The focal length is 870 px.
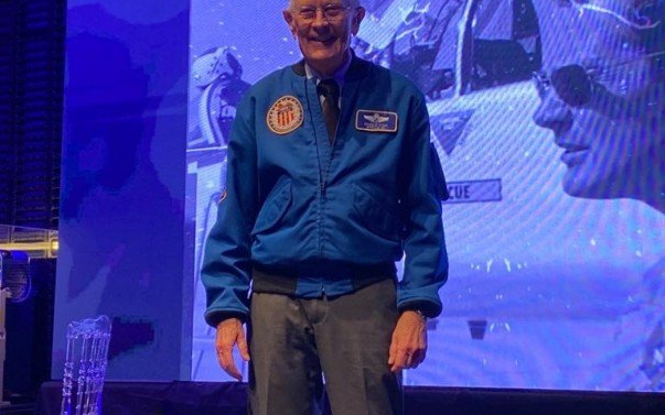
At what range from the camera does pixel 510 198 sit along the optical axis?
3024 mm

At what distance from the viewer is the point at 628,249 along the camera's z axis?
112 inches

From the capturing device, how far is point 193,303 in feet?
12.3

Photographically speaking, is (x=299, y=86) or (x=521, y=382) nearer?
(x=299, y=86)

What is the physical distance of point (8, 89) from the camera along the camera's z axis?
4844mm

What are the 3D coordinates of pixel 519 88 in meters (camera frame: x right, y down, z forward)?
(0.66, -0.42, 3.04)

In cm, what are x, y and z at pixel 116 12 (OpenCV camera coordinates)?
(-102, -92, 413)

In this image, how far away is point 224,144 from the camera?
368cm

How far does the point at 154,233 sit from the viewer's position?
3.91 m

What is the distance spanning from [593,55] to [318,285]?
1690 mm

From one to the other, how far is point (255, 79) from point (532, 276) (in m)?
1.39

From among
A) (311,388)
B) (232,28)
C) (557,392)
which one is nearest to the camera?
(311,388)

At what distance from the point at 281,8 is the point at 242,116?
5.99 feet

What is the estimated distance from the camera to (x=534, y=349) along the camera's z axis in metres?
2.98

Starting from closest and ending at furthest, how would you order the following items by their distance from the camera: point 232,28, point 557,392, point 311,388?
1. point 311,388
2. point 557,392
3. point 232,28

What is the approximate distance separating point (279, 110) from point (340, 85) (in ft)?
0.45

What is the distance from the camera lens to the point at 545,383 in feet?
9.70

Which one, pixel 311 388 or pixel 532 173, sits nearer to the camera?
pixel 311 388

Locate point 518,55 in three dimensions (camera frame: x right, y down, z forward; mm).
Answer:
(659, -538, 3063)

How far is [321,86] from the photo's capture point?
5.98 feet

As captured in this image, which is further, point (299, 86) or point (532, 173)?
point (532, 173)

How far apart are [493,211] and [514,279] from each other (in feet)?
0.80

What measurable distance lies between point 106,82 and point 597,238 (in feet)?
7.84
